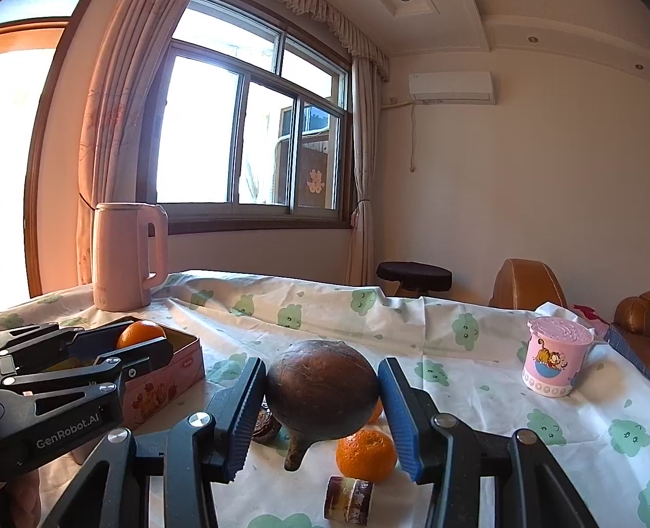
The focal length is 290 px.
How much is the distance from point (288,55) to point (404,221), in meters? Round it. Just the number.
1.8
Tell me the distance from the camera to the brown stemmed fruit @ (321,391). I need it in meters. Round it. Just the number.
0.1
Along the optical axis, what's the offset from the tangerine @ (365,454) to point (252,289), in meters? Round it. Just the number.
0.4
